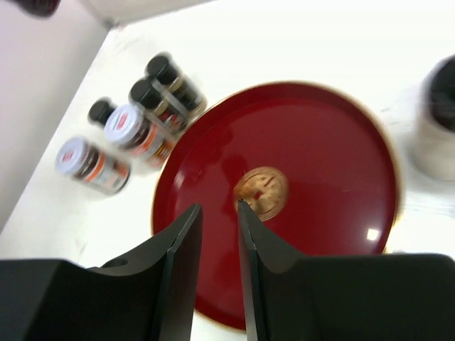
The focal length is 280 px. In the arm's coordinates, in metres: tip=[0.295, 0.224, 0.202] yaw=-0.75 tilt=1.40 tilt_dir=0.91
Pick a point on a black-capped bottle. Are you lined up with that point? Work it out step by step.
Black-capped bottle: at (161, 70)
Going straight down, the gripper lands at: (304, 265)
Error right in the image ~ -0.129 m
Error up in the image ~ 0.245 m
Image right, in the arm's axes = (cos(yaw), sin(yaw)) = (cos(-0.75), sin(-0.75)) = (0.732, -0.682)
Image up, in the arm's axes = (-sin(yaw), cos(yaw)) = (0.682, 0.732)
Move = error right * image right + error up * image up = -0.129 * (0.732, -0.682) + 0.245 * (0.682, 0.732) = (0.073, 0.267) m
Goal = tip + move = (0.295, 0.224) + (0.073, 0.267) = (0.368, 0.491) m
Length of the move = sqrt(0.073**2 + 0.267**2) = 0.277 m
Lined up (within 0.02 m)? 0.277 >= 0.02, so no
